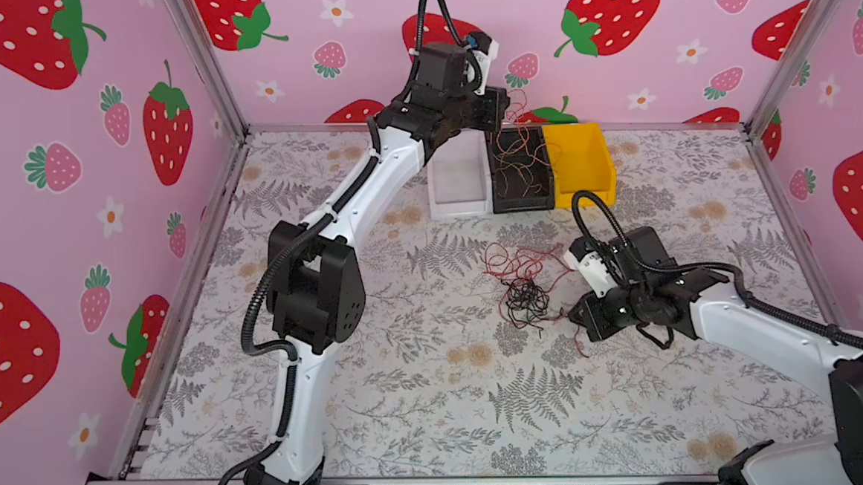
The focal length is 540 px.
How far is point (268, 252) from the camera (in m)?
0.564
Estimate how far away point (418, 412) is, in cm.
84.4
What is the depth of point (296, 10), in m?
1.051
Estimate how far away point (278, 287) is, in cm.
57.6
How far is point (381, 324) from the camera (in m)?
0.939
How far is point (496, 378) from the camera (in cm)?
87.9
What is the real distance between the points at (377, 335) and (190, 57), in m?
0.661
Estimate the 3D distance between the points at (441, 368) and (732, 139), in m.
0.820
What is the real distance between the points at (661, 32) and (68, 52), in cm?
100.5
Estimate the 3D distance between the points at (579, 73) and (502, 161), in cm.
25.2
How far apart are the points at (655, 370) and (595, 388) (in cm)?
10.7
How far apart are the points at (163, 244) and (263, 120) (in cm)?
37.5
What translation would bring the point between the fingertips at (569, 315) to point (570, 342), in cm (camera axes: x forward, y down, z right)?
3.0, 5.3, 0.8
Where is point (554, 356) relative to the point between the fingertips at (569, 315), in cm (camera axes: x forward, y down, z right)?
1.7, 7.2, -2.2
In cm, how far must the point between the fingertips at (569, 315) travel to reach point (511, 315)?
10.8
